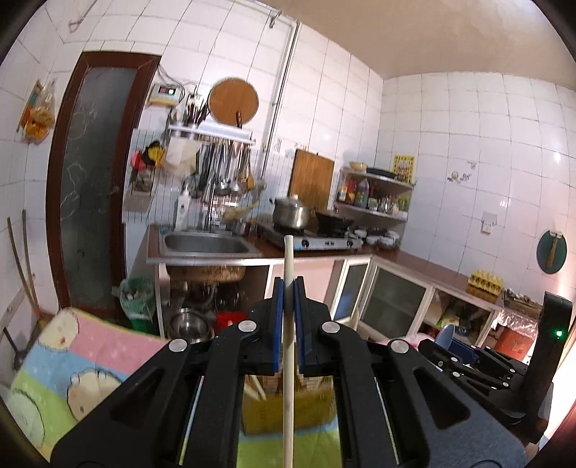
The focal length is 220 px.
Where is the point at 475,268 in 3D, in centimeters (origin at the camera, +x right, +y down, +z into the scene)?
(159.5, 33.0, 137.3)

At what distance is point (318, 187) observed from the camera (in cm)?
190.4

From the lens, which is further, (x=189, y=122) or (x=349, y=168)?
(x=349, y=168)

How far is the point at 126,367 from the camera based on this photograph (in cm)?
27.3

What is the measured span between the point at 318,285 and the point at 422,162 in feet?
5.129

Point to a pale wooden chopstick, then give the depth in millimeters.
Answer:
(288, 324), 110 millimeters

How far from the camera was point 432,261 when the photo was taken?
5.669ft

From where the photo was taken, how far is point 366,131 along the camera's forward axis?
214.5 cm

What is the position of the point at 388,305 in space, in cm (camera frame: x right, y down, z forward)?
(77.3, 58.0, 151.1)

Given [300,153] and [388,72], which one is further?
[388,72]

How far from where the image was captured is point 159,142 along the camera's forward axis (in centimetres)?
107.8

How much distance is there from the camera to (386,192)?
2041 mm

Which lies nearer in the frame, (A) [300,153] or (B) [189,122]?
(B) [189,122]

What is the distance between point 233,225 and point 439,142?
2.014 meters

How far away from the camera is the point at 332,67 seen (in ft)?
5.576

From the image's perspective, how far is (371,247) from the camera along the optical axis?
73.66 inches

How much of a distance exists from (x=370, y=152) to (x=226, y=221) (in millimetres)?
1726

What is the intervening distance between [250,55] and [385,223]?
2.003 meters
